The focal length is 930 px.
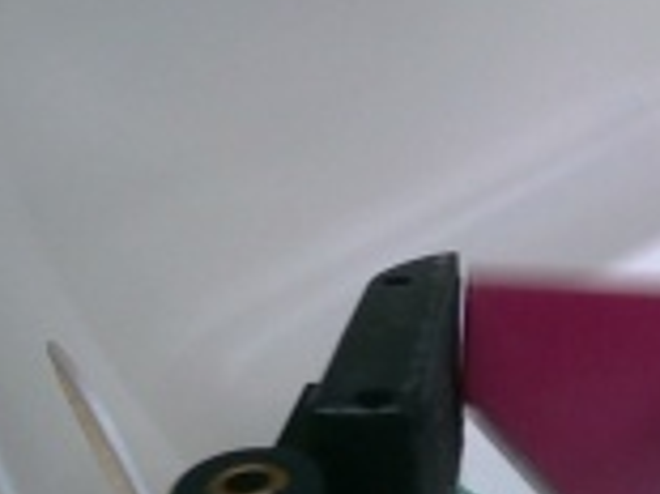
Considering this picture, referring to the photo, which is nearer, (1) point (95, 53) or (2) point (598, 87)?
(1) point (95, 53)

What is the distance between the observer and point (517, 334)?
96mm

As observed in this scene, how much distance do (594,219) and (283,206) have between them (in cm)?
9.5

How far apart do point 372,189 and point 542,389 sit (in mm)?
171

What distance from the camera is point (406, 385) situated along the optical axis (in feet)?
0.26

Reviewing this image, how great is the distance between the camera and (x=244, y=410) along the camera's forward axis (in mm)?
258

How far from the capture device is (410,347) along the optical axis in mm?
85

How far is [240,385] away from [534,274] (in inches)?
3.47

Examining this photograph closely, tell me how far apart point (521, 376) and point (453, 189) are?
183mm

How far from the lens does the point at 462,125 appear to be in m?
0.26

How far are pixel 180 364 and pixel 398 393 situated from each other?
0.612ft

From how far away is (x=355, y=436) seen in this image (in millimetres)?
75

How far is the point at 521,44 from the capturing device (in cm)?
24.4

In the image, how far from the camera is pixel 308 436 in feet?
0.25

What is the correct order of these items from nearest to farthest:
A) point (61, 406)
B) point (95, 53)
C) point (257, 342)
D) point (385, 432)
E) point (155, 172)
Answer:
point (385, 432)
point (61, 406)
point (95, 53)
point (155, 172)
point (257, 342)

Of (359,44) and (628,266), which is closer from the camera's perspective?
(359,44)

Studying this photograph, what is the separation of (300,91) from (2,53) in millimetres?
69

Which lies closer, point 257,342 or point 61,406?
point 61,406

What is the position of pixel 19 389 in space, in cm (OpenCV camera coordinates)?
(-4.0, 1.9, 13.4)

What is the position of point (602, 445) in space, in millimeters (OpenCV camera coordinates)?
(28, 20, 91)

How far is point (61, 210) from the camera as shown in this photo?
19.6cm

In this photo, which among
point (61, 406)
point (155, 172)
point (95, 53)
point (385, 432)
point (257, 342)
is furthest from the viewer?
point (257, 342)

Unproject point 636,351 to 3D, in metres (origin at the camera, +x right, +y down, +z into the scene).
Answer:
(0.032, 0.011, 0.091)
